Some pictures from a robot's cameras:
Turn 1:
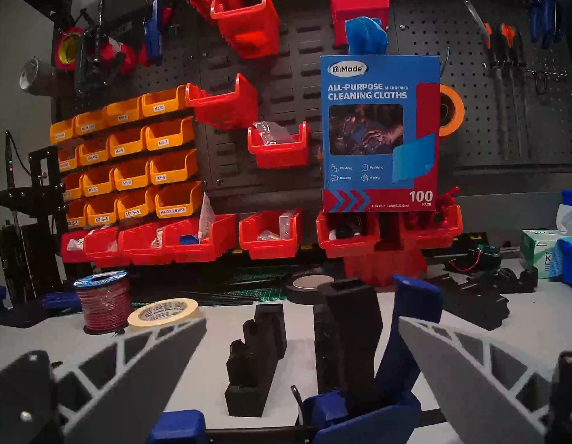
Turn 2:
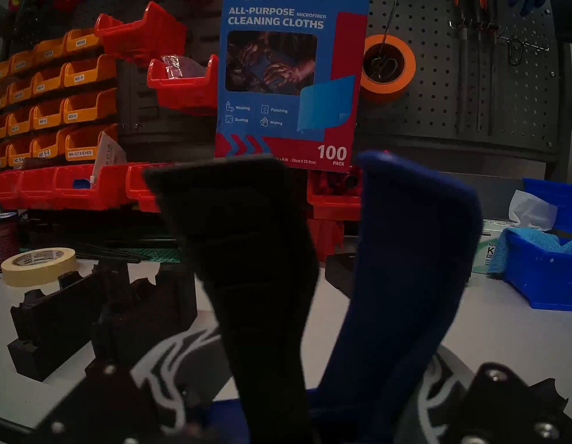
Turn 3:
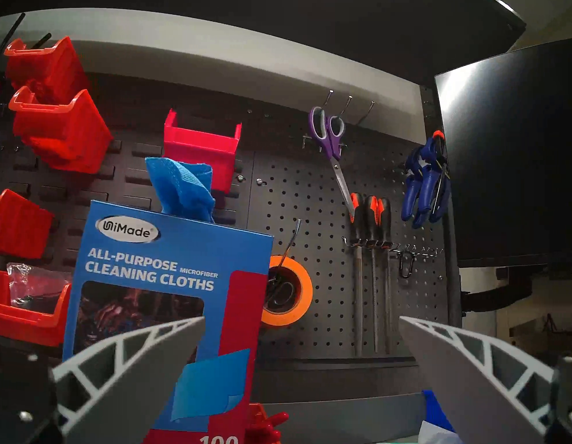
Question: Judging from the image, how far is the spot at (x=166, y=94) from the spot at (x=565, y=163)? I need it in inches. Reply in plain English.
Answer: Straight line: 26.9 inches.

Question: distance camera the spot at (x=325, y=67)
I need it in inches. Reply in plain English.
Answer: Close to 32.6 inches.

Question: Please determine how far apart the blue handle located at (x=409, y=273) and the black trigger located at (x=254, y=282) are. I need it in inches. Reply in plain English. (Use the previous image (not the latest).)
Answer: That's roughly 1.5 inches.

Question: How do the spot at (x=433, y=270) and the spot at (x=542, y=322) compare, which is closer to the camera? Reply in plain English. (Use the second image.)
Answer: That's the spot at (x=433, y=270).

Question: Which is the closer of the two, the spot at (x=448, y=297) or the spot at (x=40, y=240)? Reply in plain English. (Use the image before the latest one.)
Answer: The spot at (x=448, y=297), by the look of it.

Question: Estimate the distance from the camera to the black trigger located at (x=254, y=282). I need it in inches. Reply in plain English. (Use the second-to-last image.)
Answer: 2.4 inches.

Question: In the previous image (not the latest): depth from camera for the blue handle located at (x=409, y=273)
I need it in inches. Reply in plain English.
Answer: 2.6 inches from the camera.

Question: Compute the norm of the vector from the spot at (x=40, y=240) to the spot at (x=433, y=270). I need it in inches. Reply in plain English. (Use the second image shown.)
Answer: I'd say 28.6 inches.

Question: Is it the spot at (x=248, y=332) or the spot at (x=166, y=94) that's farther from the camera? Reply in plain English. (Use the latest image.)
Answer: The spot at (x=166, y=94), it's more distant.

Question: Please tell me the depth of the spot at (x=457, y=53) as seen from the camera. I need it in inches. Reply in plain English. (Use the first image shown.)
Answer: The depth is 22.1 inches.

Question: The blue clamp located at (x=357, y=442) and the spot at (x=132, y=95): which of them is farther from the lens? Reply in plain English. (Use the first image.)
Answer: The more distant is the spot at (x=132, y=95).

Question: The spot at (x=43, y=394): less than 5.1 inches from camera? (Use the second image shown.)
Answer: No.

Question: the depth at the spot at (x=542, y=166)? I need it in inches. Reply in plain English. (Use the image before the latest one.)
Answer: It's roughly 20.9 inches from the lens.

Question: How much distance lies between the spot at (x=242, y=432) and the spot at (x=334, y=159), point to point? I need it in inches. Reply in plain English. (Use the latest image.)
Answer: About 16.8 inches apart.

